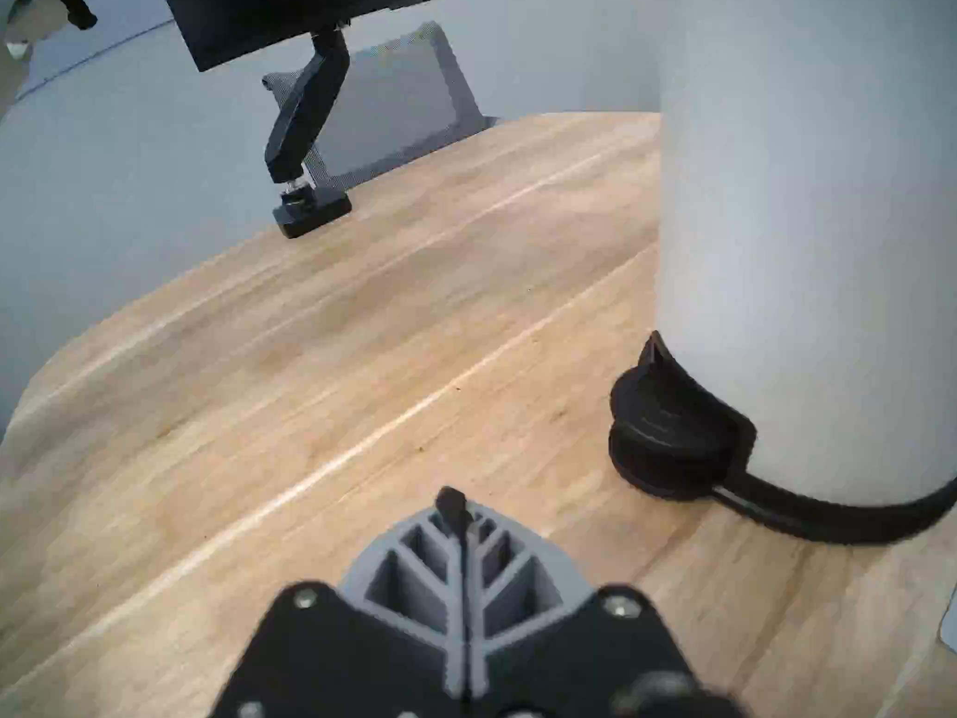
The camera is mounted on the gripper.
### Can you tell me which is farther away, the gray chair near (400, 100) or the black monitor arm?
the gray chair

